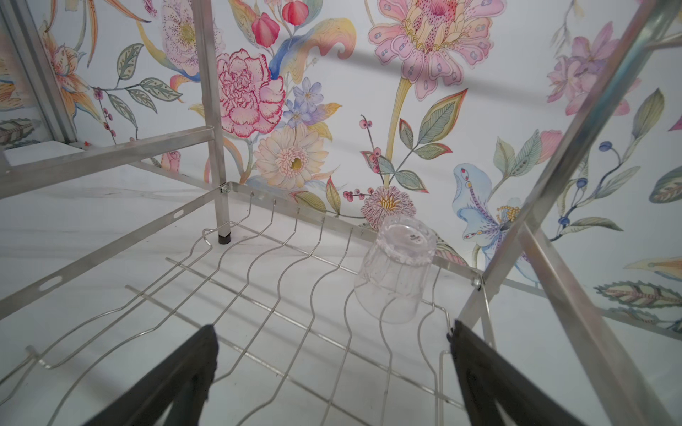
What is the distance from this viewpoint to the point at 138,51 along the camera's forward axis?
42.4 centimetres

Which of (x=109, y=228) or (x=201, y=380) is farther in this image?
(x=109, y=228)

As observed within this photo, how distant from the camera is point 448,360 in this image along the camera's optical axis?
24.5cm

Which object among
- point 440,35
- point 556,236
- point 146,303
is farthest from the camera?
point 556,236

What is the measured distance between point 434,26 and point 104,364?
0.472 metres

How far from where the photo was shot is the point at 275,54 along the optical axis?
0.367 m

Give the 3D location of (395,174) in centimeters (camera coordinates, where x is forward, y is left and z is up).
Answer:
(39.3, -10.4, 4.2)

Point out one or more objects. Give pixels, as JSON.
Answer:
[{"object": "glass", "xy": [396, 272]}]

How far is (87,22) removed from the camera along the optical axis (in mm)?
425

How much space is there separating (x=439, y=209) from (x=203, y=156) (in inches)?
17.84

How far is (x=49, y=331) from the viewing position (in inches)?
8.30

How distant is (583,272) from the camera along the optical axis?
14.53 inches

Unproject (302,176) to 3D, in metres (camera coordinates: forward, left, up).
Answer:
(0.434, 0.053, 0.043)

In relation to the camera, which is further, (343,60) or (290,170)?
(290,170)

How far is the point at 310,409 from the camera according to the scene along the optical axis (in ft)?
0.635

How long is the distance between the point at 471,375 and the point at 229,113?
1.518ft

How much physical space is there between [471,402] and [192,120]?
52.6 centimetres

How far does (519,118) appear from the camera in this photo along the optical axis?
1.039 feet
